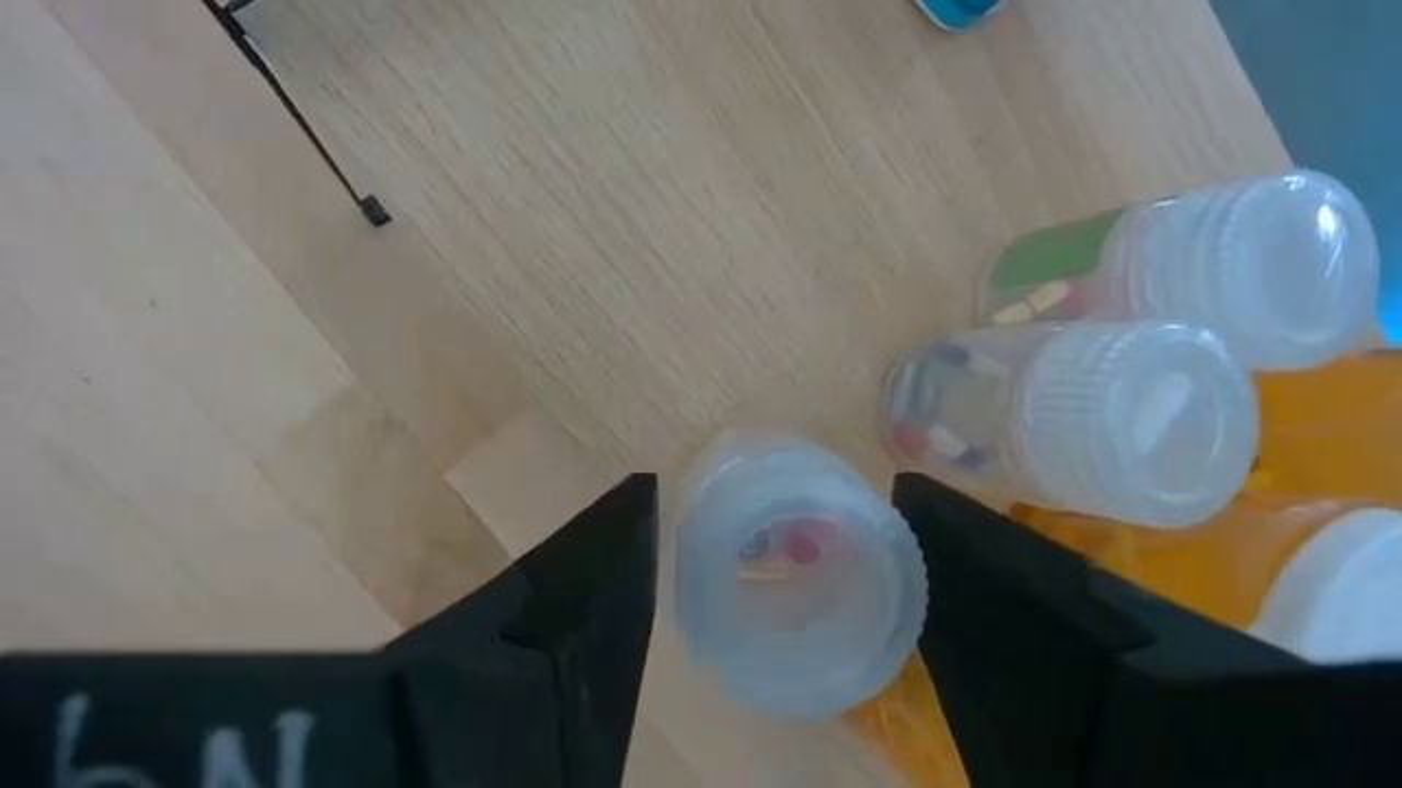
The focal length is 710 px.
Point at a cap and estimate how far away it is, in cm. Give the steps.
Position in the image: (1135, 414)
Endpoints: (1130, 520), (1143, 323)
Span in the image = sqrt((1143 - 1130)**2 + (520 - 323)**2) = 197 px
Real span ~ 2.9 cm
Depth = focal length * real span / span in the image = 710 * 2.9 / 197 = 10.5 cm
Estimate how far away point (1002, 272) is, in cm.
16.2
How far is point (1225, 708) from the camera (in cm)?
4.7
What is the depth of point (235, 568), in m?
0.255
